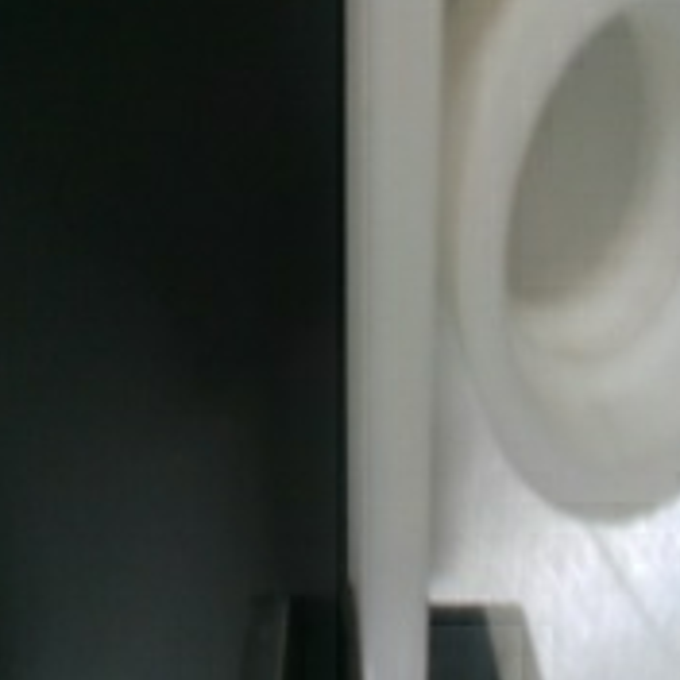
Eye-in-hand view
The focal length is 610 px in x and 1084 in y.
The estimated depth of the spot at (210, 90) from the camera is 9.9 cm.
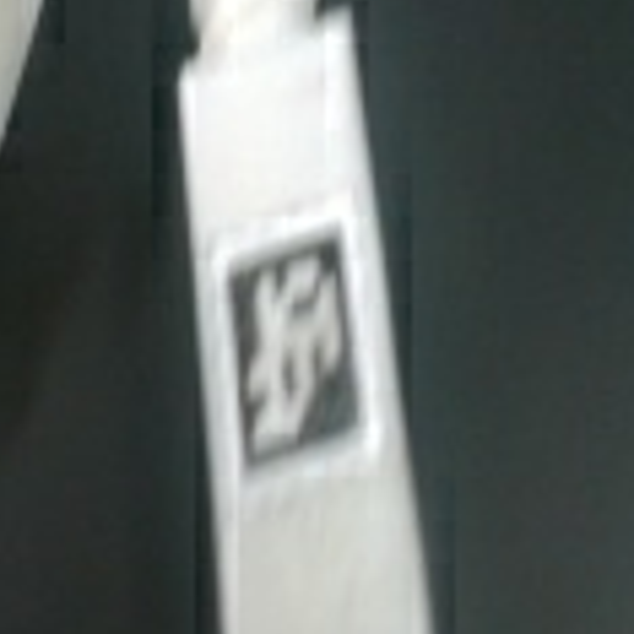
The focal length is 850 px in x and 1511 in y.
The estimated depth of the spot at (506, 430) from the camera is 16.8 cm.
